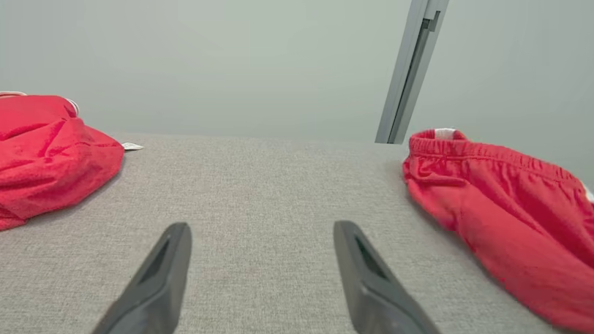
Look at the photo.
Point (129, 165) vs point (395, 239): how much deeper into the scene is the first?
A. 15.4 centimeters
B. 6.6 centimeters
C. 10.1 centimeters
B. 6.6 centimeters
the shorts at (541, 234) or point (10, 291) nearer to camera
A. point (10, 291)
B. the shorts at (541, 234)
A. point (10, 291)
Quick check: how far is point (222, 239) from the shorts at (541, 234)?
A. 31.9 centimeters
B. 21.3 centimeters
B. 21.3 centimeters
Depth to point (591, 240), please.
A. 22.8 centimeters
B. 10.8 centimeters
A. 22.8 centimeters
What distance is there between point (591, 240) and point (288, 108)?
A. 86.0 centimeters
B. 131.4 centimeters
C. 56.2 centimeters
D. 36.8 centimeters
C. 56.2 centimeters
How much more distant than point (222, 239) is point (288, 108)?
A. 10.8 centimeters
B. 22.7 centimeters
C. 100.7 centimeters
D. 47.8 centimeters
D. 47.8 centimeters
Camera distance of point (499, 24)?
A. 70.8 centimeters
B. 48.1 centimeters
A. 70.8 centimeters
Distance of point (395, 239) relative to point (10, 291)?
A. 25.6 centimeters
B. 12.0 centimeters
A. 25.6 centimeters
